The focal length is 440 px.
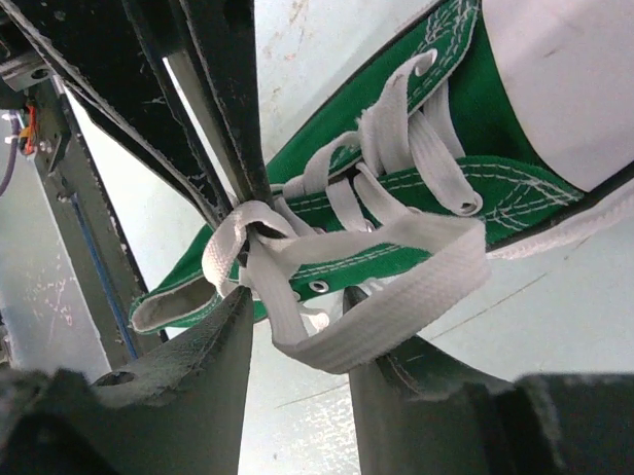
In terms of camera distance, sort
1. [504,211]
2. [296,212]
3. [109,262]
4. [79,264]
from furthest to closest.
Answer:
[79,264] → [109,262] → [296,212] → [504,211]

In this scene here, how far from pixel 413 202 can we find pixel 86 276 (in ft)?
1.35

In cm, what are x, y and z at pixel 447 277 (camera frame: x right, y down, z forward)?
(2.6, 0.8, 8.9)

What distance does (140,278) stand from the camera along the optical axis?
0.38 m

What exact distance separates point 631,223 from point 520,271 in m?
0.04

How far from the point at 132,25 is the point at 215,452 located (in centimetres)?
9.0

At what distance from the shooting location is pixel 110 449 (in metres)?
0.05

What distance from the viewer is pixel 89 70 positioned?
3.67 inches

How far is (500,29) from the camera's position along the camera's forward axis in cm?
12.6

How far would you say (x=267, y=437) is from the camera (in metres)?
0.30

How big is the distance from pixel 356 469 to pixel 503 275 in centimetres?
14.4

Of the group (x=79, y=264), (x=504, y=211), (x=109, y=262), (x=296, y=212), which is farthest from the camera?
(x=79, y=264)

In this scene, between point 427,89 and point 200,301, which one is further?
point 200,301

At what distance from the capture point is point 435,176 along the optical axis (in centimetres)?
13.2

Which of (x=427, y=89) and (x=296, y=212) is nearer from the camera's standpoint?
(x=427, y=89)

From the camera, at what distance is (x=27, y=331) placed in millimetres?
640

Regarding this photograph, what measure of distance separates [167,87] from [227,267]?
0.181 ft

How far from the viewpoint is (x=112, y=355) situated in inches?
17.17

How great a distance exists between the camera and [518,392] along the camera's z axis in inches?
1.47

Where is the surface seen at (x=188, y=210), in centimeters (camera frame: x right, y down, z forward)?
(-9.2, -1.9, 31.3)

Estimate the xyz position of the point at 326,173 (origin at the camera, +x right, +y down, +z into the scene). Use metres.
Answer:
(0.003, -0.022, 0.154)

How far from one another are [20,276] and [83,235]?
0.884 feet

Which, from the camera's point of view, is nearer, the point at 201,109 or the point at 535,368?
the point at 201,109
